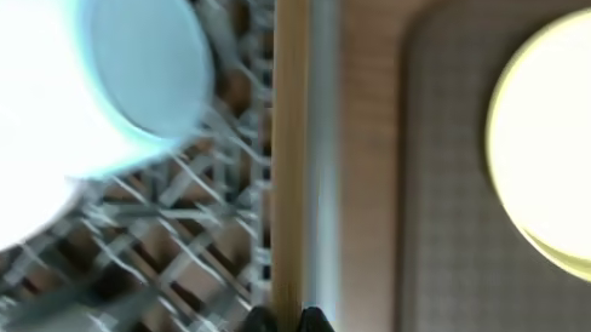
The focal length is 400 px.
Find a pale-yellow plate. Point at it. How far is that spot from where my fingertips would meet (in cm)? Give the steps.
Where the fingertips would meet: pixel (276, 330), depth ≈ 9.5 cm
Pale-yellow plate: pixel (580, 142), depth ≈ 27.3 cm
Forward = object depth − fingertip depth = 27.3 − 9.5 = 17.8 cm
Right of the fingertips ≈ 21.1 cm
Down from the fingertips ≈ -6.8 cm
Distance = √(forward² + right² + down²) = √(17.8² + 21.1² + (-6.8)²) = 28.4 cm
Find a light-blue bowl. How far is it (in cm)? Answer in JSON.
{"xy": [132, 56], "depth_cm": 17.6}
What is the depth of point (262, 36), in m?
0.270
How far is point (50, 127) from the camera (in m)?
0.168
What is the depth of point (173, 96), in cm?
19.8
